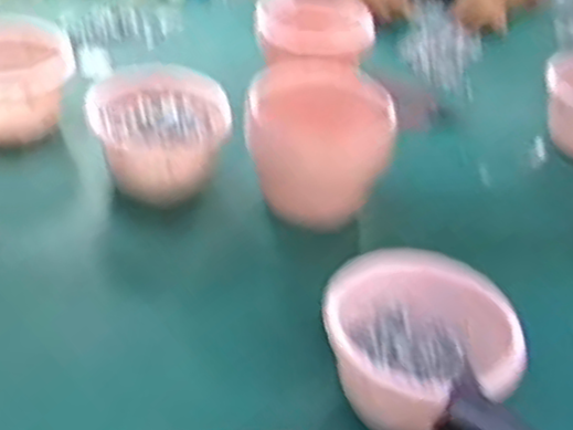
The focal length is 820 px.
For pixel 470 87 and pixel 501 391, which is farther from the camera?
pixel 470 87

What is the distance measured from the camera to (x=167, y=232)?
85.8cm

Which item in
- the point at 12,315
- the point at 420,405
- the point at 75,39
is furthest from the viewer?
the point at 75,39

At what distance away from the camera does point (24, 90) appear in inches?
35.92

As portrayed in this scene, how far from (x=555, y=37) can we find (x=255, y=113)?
759 millimetres

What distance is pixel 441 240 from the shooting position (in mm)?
872

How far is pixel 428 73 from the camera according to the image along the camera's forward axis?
4.018 feet

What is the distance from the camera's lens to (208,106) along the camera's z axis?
0.92 metres

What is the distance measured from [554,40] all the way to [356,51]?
1.485ft

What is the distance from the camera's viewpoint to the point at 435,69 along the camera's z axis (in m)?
1.23

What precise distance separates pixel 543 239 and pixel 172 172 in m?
0.41

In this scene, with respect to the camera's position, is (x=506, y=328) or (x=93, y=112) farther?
(x=93, y=112)

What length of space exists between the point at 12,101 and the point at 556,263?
24.44 inches

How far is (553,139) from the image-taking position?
1082 millimetres

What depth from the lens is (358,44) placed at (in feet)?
3.67

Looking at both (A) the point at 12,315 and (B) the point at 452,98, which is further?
(B) the point at 452,98

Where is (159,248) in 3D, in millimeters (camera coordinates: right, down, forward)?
(-131, 34, 839)

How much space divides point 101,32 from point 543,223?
67.3 cm

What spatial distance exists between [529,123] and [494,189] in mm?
169

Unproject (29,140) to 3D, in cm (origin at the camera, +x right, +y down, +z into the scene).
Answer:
(-30.0, -8.6, 93.6)

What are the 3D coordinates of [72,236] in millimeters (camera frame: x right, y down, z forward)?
(-226, 22, 851)

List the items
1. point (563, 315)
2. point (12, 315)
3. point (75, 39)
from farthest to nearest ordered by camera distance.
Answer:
point (75, 39) → point (563, 315) → point (12, 315)

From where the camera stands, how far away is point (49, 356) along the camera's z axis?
666 mm
